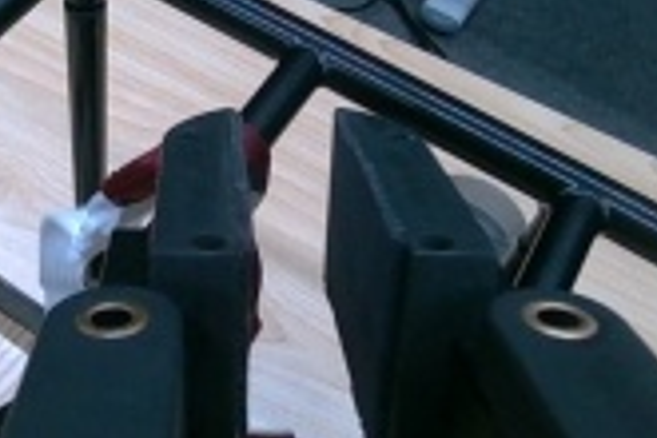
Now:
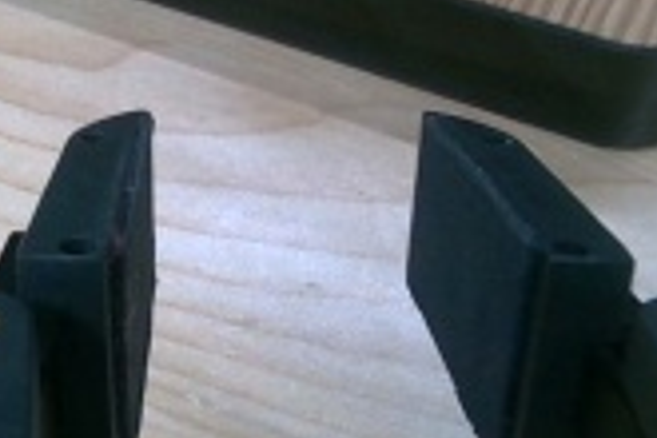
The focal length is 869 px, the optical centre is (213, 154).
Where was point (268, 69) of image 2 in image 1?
out of view
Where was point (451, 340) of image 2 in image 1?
on the gripper
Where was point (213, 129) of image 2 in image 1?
out of view
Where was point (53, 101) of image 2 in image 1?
out of view
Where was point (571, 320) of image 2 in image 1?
on the gripper
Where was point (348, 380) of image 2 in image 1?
out of view
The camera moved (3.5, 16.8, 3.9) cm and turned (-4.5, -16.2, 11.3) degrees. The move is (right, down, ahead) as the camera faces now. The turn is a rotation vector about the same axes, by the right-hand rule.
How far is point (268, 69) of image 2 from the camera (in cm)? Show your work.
Match in image 1: out of view, so can't triangulate
Depth by eye: about 19.3 cm
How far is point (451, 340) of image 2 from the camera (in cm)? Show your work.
Match in image 1: it moves with the camera, so can't triangulate
Depth by eye: about 9.4 cm
